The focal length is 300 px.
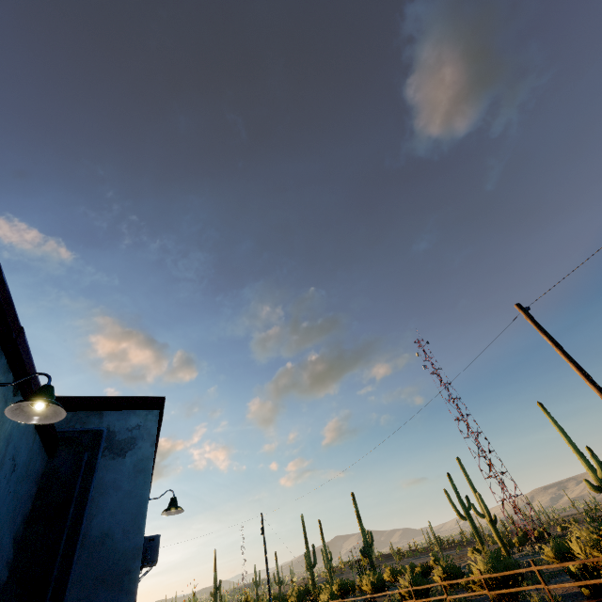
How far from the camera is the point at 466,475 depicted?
35688mm

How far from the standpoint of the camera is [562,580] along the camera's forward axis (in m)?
14.5

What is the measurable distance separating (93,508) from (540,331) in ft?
41.4

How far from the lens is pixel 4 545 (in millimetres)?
3779

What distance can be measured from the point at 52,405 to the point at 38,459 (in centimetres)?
260

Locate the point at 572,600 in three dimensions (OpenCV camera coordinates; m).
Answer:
(8.62, 9.52, 9.56)

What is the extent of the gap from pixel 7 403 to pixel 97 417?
100 inches

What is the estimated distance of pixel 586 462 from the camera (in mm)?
24422

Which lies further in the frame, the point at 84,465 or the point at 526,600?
the point at 526,600

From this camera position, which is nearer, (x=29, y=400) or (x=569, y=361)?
(x=29, y=400)

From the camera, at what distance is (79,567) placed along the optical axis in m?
4.28

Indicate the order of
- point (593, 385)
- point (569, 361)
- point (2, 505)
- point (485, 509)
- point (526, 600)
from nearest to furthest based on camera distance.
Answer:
point (2, 505) → point (593, 385) → point (569, 361) → point (526, 600) → point (485, 509)

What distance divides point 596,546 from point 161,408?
1714cm

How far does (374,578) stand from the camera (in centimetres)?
2825

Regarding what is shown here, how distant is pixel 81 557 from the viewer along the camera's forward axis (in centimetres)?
436

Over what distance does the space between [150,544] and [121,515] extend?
3.87 meters

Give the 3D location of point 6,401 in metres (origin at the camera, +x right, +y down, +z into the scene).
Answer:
(-3.28, 1.12, 3.35)

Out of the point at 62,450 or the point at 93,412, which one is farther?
the point at 93,412

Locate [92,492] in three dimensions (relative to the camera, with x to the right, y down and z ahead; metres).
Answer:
(-3.39, 3.12, 4.90)

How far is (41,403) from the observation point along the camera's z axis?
9.54ft

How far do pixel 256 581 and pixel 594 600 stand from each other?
87487 millimetres

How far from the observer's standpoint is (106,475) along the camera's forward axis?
512cm

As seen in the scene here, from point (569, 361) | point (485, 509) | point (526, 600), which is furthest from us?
point (485, 509)
